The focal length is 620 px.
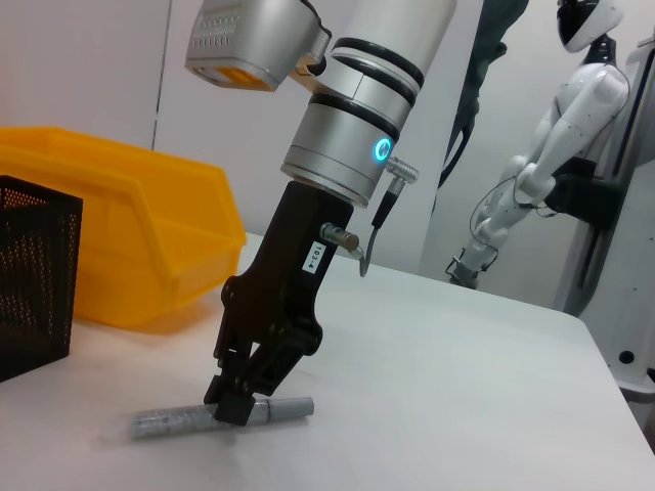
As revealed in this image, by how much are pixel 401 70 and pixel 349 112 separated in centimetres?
3.6

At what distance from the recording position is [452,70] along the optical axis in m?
0.820

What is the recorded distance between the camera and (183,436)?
362mm

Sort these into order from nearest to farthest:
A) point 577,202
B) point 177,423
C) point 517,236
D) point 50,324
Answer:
point 177,423
point 50,324
point 577,202
point 517,236

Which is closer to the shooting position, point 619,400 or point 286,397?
point 286,397

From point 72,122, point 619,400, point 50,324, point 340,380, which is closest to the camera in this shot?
point 50,324

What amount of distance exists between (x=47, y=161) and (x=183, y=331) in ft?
0.535

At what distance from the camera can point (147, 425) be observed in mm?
348

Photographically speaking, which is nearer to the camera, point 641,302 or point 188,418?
point 188,418

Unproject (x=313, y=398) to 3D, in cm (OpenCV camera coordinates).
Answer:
(-0.5, 10.5, 43.5)

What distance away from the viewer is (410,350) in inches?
21.89

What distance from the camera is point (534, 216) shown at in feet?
7.841

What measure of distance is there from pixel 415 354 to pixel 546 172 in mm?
1439

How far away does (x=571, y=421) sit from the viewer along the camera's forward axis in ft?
1.576

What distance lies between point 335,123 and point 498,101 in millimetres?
2199

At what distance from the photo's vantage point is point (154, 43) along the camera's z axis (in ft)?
2.710

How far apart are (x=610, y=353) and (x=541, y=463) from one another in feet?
5.936

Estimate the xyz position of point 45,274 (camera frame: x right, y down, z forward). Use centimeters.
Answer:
(-16.9, 1.6, 38.5)

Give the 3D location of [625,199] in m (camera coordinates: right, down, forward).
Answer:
(0.922, -0.146, 1.905)

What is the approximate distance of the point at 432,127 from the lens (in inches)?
32.97

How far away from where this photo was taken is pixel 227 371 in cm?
35.2

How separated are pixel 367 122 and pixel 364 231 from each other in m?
0.552

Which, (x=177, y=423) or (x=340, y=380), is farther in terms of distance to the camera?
(x=340, y=380)
